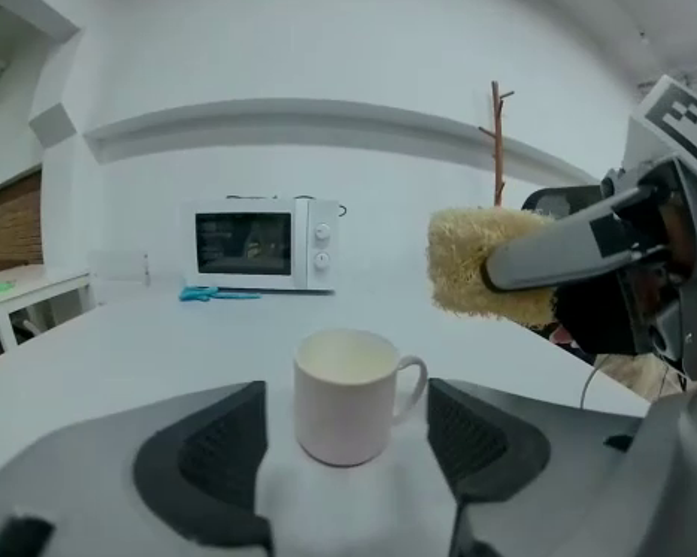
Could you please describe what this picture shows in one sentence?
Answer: A pale mug stands between the open jaws of a gripper on a white surface, while another gripper on the right holds a straw-coloured fibrous scrubber and a white microwave sits in the background with a blue item in front of it.
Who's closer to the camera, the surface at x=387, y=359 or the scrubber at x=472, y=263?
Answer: The scrubber at x=472, y=263 is closest.
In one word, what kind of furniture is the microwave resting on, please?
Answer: Table
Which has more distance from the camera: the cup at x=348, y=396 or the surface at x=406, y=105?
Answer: It would be the surface at x=406, y=105.
